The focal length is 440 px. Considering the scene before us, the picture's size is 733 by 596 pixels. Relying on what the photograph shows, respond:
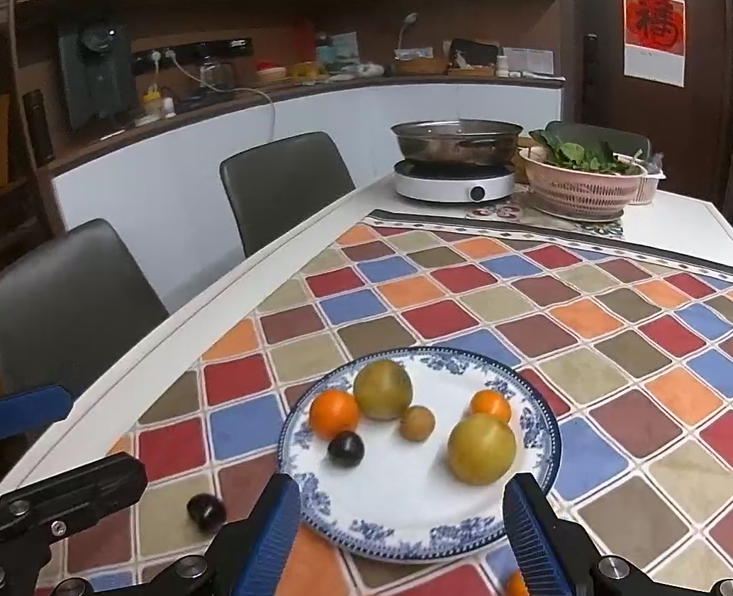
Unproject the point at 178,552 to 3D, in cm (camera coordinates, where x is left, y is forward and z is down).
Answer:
(14.1, 25.6, 17.6)

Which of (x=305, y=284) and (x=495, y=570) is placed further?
(x=305, y=284)

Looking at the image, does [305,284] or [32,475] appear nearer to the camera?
[32,475]

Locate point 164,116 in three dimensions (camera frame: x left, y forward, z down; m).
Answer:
(0.718, 1.346, -0.664)

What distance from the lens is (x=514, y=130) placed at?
0.795m

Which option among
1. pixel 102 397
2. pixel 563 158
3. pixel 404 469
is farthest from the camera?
pixel 563 158

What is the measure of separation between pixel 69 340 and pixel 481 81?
5.946ft

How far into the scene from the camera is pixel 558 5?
160.6cm

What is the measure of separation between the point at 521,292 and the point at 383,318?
6.91 inches

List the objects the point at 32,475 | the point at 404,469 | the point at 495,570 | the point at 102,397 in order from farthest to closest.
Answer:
the point at 102,397 > the point at 32,475 > the point at 404,469 > the point at 495,570

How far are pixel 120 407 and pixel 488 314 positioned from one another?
0.423 m

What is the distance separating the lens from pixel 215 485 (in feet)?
1.016

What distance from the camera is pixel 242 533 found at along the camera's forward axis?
0.081 meters

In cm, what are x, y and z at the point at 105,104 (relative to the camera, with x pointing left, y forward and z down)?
(84.9, 114.6, -66.0)

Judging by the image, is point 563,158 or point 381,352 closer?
point 381,352

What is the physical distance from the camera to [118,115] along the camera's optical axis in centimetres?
121.7

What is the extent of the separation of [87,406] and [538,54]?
217.6 centimetres

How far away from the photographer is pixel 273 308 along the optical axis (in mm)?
547

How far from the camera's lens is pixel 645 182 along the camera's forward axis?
79.6 cm

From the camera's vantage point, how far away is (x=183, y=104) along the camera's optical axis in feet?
4.666

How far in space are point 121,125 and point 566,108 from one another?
1.798 metres

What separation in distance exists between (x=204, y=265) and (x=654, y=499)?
4.050 ft

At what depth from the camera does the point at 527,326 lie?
1.492 feet
